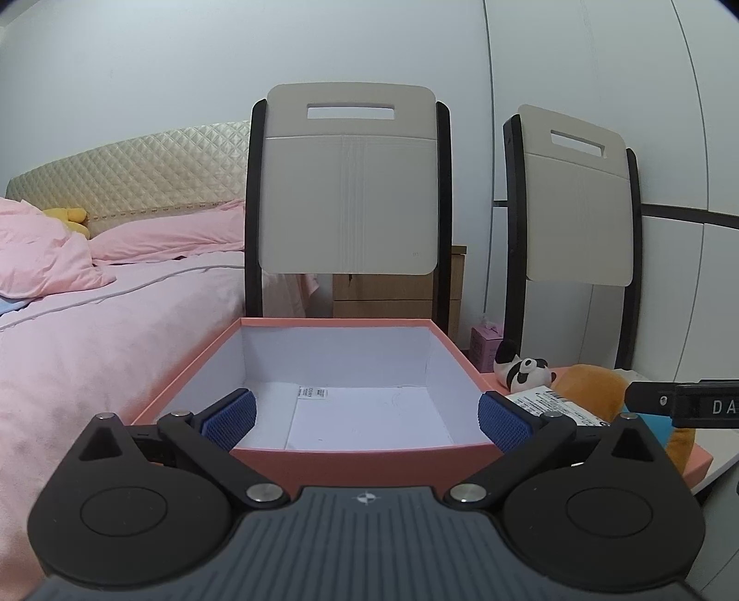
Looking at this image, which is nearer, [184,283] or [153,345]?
[153,345]

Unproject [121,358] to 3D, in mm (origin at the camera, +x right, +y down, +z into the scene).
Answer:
(-231, 46, 263)

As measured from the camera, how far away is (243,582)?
36mm

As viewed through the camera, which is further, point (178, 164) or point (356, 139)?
point (178, 164)

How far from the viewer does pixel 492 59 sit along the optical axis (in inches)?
47.56

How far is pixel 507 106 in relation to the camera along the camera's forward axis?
116.3cm

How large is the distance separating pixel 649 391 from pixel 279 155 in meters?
0.573

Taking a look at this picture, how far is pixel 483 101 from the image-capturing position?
50.34 inches

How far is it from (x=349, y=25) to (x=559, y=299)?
4.646 feet

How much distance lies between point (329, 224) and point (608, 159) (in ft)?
1.939

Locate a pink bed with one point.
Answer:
(93, 301)

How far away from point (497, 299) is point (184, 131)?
4.973 ft

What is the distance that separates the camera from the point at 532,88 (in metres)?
0.952

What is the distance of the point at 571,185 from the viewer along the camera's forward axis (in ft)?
1.777

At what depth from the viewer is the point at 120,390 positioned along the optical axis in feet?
0.769

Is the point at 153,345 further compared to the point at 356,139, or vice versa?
the point at 356,139

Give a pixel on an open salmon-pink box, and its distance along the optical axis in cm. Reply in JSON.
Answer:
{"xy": [199, 365], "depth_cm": 35.2}

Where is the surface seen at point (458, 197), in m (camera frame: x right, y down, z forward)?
(0.395, -0.483, 1.396)

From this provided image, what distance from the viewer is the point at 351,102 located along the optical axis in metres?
0.514
